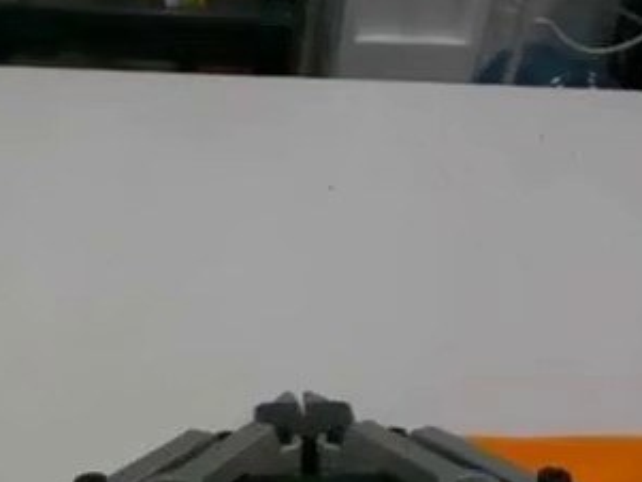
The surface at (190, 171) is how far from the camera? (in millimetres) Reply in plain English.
The surface at (190, 171) sits 334 millimeters from the camera.
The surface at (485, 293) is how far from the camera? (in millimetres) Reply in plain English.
The surface at (485, 293) sits 286 millimeters from the camera.
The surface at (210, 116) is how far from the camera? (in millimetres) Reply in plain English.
The surface at (210, 116) sits 381 millimeters from the camera.
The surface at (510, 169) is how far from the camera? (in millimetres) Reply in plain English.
The surface at (510, 169) sits 367 millimeters from the camera.
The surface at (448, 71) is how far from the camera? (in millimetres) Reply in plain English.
The surface at (448, 71) sits 1490 millimeters from the camera.
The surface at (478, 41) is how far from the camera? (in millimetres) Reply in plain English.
The surface at (478, 41) sits 1469 millimeters from the camera.
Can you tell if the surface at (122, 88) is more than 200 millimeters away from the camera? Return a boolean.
true
